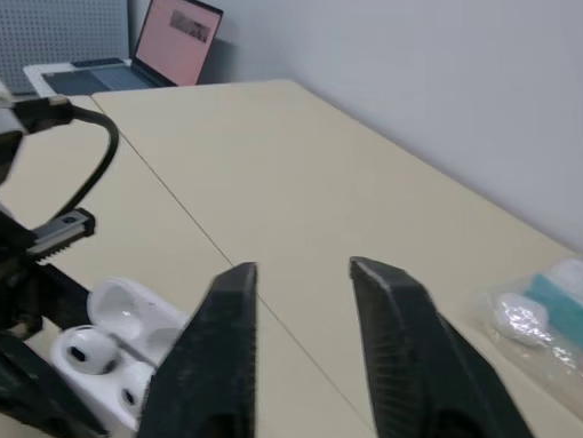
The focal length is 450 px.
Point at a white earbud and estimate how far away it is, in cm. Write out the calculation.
Position in the image: (90, 351)
Edges: (64, 346), (118, 355)
Size in pixels = √((118 − 64)² + (355 − 346)²) = 55 px
Real size ≈ 1.8 cm
Distance = focal length × real size ÷ size in pixels = 450 × 1.8 ÷ 55 = 14.7 cm
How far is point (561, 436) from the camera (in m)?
0.33
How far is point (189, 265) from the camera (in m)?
0.41
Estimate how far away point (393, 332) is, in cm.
7.1
